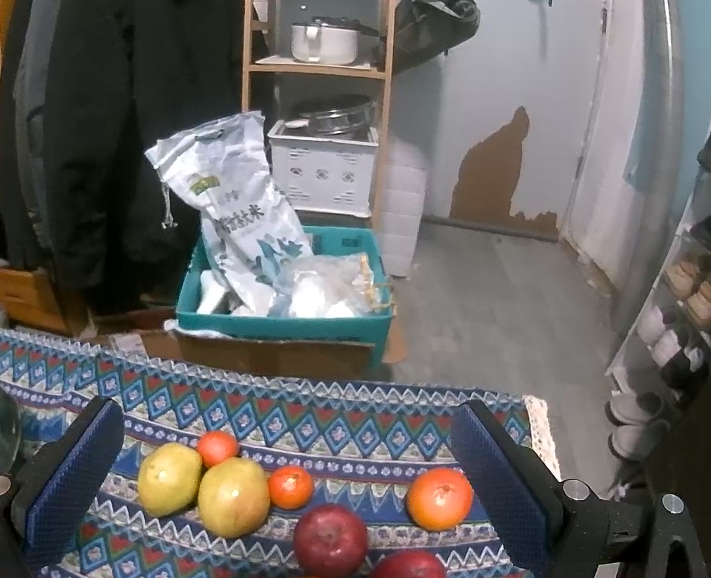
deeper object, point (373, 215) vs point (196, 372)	Point (373, 215)
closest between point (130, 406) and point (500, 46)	Point (130, 406)
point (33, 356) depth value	43.3 cm
